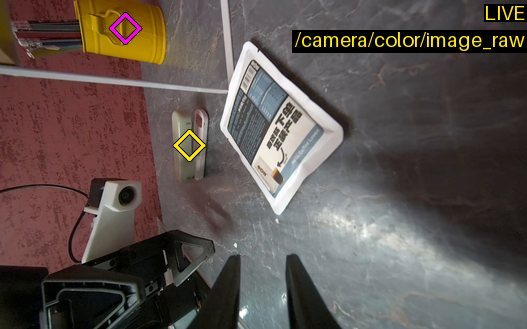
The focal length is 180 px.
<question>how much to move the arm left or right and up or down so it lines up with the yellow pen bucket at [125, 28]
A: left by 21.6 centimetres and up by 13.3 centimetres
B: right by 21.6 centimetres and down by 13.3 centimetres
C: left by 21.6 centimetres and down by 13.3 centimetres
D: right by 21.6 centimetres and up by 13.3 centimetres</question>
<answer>A: left by 21.6 centimetres and up by 13.3 centimetres</answer>
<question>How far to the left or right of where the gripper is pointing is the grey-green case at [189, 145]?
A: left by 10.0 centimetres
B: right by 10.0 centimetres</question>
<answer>A: left by 10.0 centimetres</answer>
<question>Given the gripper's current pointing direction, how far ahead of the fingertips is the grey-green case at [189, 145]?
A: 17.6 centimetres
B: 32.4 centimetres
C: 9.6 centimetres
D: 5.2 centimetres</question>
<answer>A: 17.6 centimetres</answer>
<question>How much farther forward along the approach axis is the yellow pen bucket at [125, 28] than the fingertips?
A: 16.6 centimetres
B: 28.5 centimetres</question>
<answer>B: 28.5 centimetres</answer>
